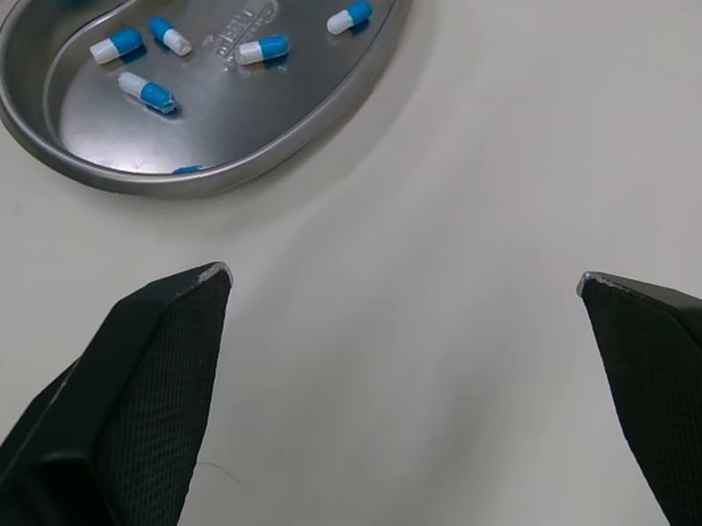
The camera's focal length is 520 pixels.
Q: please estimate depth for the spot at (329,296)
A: Approximately 6.9 in.
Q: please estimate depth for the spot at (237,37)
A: Approximately 8.1 in.
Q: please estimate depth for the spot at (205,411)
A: Approximately 3.5 in.
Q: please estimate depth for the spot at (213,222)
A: Approximately 7.1 in.
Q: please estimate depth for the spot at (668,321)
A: Approximately 2.8 in.
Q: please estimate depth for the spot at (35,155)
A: Approximately 6.6 in.
